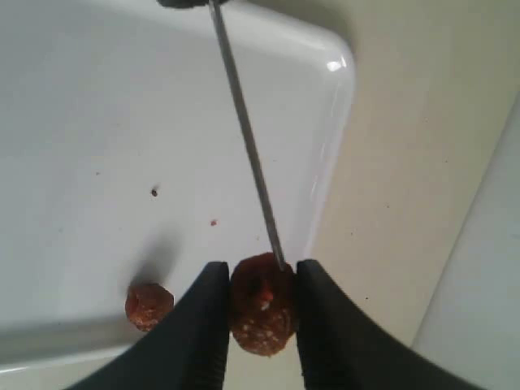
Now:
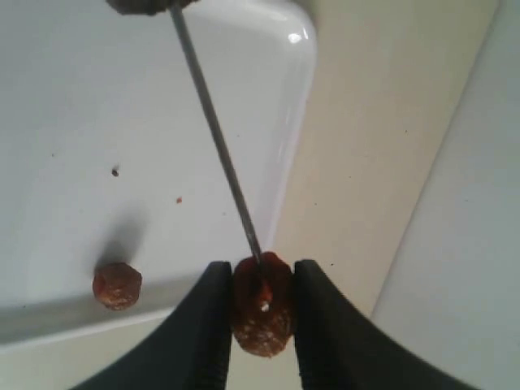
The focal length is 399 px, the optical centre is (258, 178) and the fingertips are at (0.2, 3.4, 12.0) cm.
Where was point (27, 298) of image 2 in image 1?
[60, 316]
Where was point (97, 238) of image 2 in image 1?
[132, 257]
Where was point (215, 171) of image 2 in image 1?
[250, 193]
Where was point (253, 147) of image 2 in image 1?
[289, 172]
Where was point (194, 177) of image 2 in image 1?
[231, 199]
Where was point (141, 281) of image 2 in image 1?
[173, 303]
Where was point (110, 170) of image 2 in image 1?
[150, 190]
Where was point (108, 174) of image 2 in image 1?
[147, 194]
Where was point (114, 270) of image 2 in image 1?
[147, 290]
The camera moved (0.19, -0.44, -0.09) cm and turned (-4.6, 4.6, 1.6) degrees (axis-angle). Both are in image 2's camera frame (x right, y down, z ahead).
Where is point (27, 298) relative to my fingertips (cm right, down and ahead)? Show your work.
Match in image 1: (60, 316)
Lens distortion: small
Corrected for the turn = (60, 316) rotated by (4.6, -4.6, -1.6) degrees = (28, 292)
Disparity in y = 292 - 298 = -6 px, too small to triangulate
Depth ~ 20.5 cm
Right of the camera ~ -11.7 cm
Down from the camera ~ 6.1 cm
From the fingertips = (right, down, depth) - fingertips = (-11.7, 6.1, 20.5) - (0.2, 3.4, 12.0) = (-11.9, 2.7, 8.5) cm
Between the fingers? no
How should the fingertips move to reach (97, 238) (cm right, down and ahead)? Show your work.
Match in image 1: (132, 257)
Lens distortion: small
Corrected for the turn = (132, 257) rotated by (4.6, -4.6, -1.6) degrees = (100, 230)
Disparity in y = 230 - 238 = -8 px, too small to triangulate
Depth ~ 21.4 cm
Right of the camera = (x - centre x) * depth / focal length = (97 - 258) * 21.4 / 399 = -8.6 cm
Down from the camera = (y - centre y) * depth / focal length = (238 - 178) * 21.4 / 399 = 3.2 cm
From the fingertips = (right, down, depth) - fingertips = (-8.6, 3.2, 21.4) - (0.2, 3.4, 12.0) = (-8.8, -0.2, 9.4) cm
Between the fingers? no
